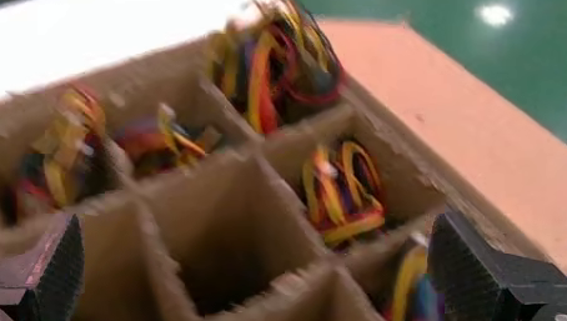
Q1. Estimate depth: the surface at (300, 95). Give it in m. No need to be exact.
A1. It's 0.39 m away.

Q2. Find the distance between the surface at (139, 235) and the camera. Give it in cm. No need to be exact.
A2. Looks like 32 cm.

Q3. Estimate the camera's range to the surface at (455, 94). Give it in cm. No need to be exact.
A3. 41 cm, roughly.

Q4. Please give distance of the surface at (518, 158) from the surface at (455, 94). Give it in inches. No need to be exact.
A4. About 3 in apart.

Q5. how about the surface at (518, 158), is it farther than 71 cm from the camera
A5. No.

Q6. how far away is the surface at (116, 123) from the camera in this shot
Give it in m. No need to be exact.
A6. I'd say 0.38 m.

